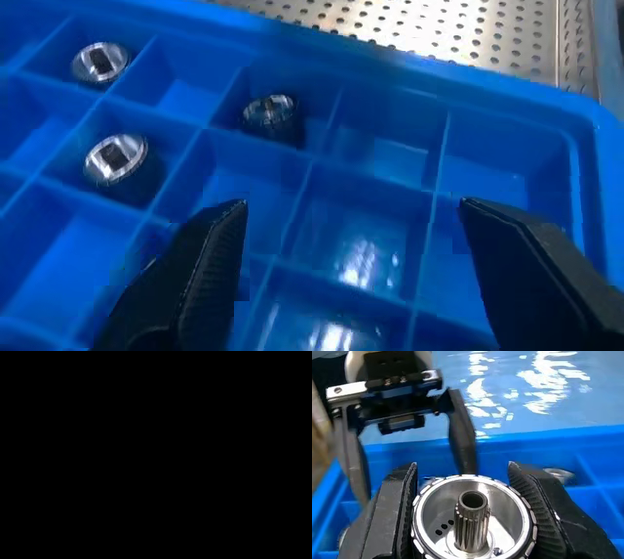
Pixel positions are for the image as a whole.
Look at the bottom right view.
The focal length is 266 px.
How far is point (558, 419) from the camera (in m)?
0.386
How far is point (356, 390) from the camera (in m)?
0.166
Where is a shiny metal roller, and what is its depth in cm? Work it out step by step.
Position in the image: (472, 526)
Edge pixels: (412, 539), (535, 539)
Size in the image = 535 - 412 = 123 px
Physical size ≈ 3.2 cm
Distance = focal length × physical size / size in the image = 266 × 3.2 / 123 = 6.9 cm
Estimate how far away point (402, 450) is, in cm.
25.4
